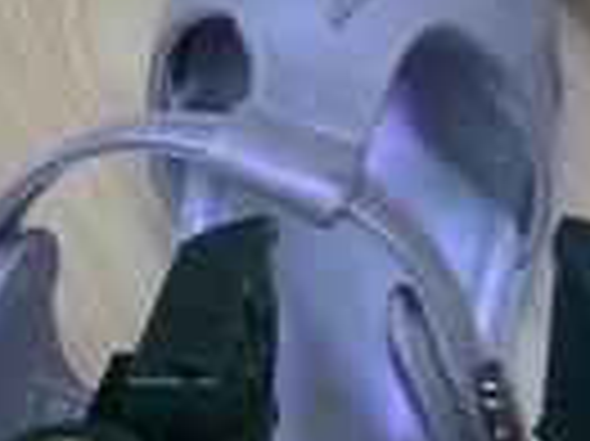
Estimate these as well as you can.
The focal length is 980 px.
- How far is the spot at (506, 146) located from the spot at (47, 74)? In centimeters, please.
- 9.8 centimeters.
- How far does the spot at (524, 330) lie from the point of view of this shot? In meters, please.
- 0.165 meters.
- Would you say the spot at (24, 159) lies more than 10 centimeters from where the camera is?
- Yes.
